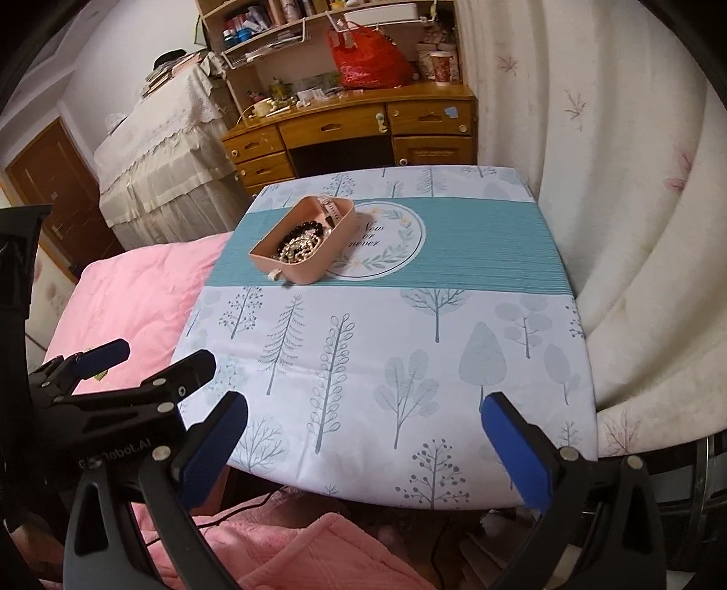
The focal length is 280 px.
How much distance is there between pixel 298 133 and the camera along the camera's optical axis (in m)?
1.024

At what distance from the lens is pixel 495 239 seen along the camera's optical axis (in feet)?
1.361

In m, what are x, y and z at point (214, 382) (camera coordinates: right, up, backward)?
(-0.231, -0.108, -0.373)

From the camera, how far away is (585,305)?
297 millimetres

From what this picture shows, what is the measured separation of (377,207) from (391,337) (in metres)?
0.288

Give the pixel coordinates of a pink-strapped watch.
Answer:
(331, 209)

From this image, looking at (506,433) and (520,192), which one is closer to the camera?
(506,433)

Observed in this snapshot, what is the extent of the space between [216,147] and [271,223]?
1074 mm

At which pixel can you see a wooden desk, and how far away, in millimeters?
(355,127), 969 millimeters

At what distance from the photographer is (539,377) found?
282mm

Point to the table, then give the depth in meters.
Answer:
(409, 354), 0.339 meters

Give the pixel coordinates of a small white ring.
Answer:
(275, 275)

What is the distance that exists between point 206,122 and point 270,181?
1.769 ft

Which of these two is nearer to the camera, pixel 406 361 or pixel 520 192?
pixel 406 361

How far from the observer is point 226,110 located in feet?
3.553

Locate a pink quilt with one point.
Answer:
[141,291]

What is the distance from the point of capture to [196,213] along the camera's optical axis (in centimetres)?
136.9

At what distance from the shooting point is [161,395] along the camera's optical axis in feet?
0.308

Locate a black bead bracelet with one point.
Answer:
(302, 229)

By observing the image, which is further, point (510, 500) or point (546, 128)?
point (546, 128)

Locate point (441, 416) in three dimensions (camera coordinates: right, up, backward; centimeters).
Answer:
(8.6, -11.7, -28.8)

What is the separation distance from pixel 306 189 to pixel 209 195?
100.2cm

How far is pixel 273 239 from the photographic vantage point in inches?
18.87
